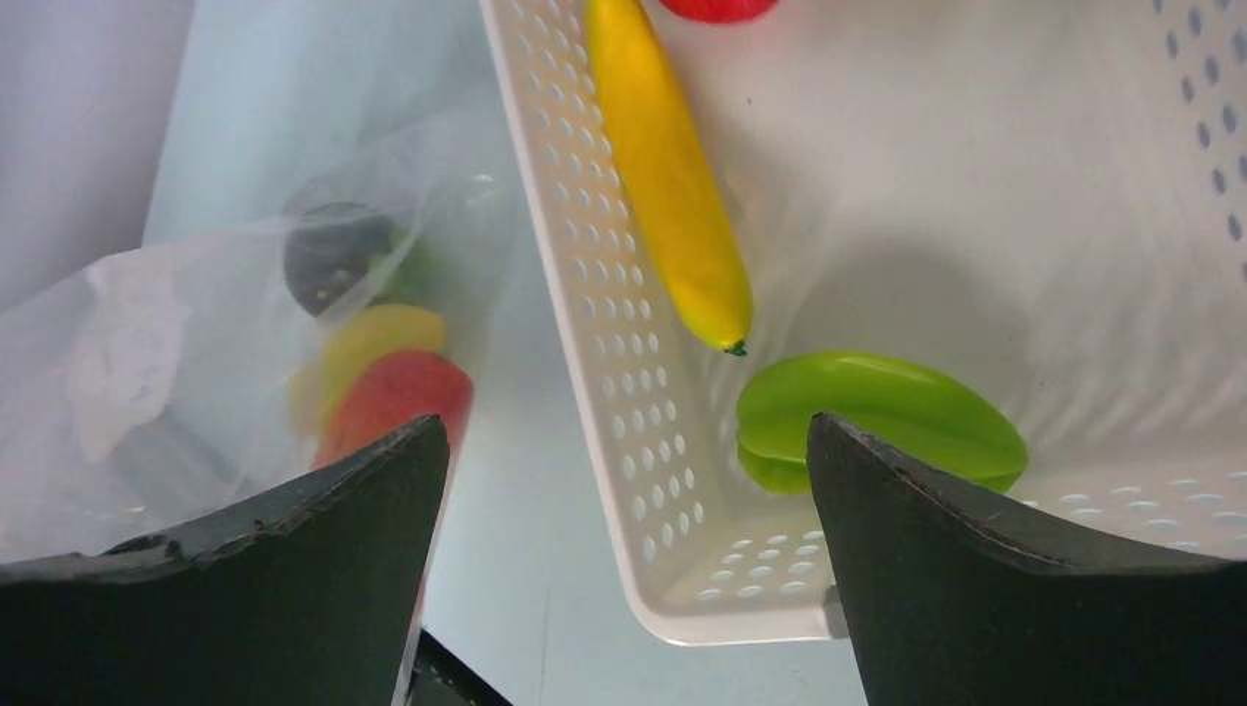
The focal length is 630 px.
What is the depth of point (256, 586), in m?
0.074
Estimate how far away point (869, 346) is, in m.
0.253
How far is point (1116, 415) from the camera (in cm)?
21.9
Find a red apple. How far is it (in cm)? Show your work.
Pixel: (413, 386)
Edge pixels: (336, 411), (473, 396)
Size in the image = √((473 − 336)² + (411 − 396)²) = 138 px
Real size ≈ 6.0 cm
Distance = focal length × real size / size in the image = 630 × 6.0 / 138 = 27.4 cm
